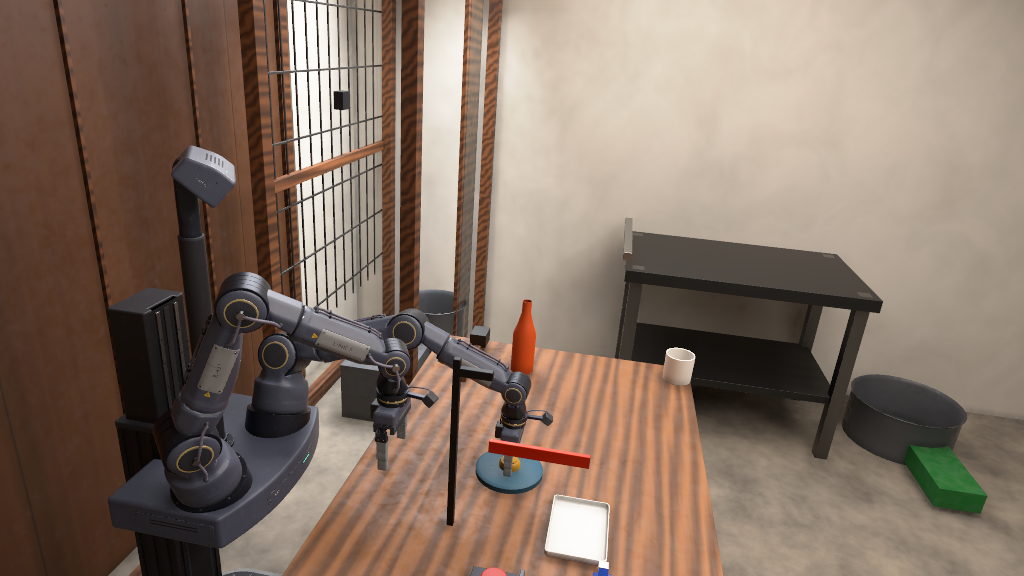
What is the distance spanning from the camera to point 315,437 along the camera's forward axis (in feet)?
5.570

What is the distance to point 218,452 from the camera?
1.313m

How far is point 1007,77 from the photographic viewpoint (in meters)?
3.187

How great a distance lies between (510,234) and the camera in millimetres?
3917

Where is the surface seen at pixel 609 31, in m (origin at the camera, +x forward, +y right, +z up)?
(3.431, 0.519, 1.364)

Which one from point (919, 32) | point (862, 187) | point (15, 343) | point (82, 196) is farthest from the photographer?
point (862, 187)

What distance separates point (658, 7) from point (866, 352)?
2300 millimetres

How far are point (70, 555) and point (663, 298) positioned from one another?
3060mm

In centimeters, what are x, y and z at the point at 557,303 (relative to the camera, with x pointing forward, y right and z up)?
(401.8, 28.3, -9.7)

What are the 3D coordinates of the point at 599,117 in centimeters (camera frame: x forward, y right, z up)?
(359.1, 48.7, 94.9)

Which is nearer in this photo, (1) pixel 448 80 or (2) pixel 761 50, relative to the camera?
(2) pixel 761 50

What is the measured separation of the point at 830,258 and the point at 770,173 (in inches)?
22.01

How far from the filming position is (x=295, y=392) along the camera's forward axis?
5.396 feet

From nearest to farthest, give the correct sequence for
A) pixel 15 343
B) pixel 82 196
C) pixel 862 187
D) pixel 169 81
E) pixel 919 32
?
pixel 15 343, pixel 82 196, pixel 169 81, pixel 919 32, pixel 862 187

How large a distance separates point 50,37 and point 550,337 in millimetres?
2954

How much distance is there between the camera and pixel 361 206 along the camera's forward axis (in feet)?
13.202

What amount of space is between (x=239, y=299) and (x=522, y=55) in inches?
109.19

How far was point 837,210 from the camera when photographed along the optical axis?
3540mm

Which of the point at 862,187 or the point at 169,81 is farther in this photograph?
the point at 862,187

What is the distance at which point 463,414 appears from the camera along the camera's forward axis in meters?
1.975

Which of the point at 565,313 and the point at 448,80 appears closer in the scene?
the point at 448,80

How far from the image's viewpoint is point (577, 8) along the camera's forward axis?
342.0cm

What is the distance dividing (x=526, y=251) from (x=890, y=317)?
6.978 ft
